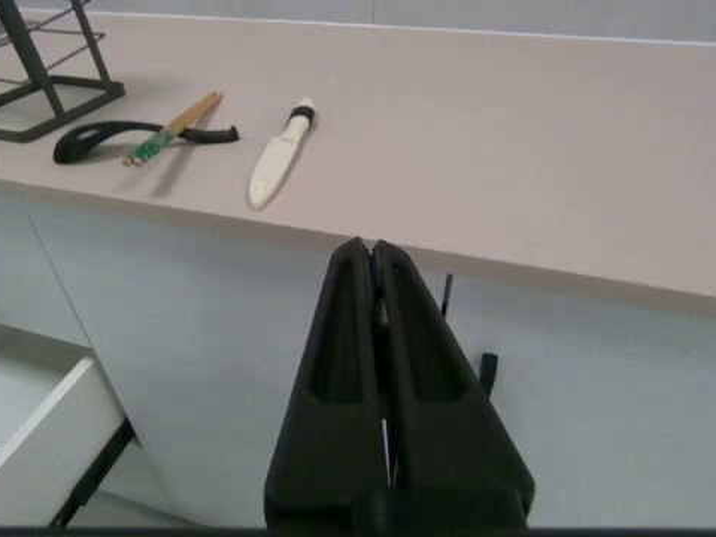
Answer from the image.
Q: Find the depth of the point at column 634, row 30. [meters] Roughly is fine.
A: Looks like 0.76 m.
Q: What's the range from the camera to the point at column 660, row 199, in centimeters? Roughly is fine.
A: Its depth is about 39 cm.
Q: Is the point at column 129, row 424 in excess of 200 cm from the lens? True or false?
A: false
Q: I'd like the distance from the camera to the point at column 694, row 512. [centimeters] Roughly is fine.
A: Approximately 47 cm.
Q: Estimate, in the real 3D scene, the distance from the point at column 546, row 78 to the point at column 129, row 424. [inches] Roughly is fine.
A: Approximately 29 in.
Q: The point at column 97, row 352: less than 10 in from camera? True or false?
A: false
